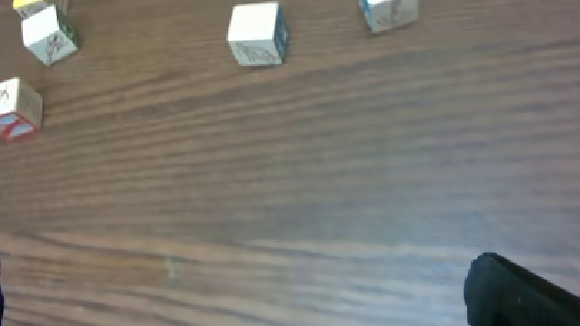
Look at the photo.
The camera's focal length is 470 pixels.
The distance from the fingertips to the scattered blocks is 21.0 cm.
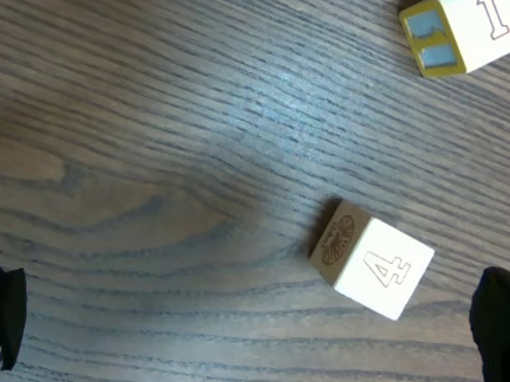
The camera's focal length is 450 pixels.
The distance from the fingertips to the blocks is 8.6 cm.
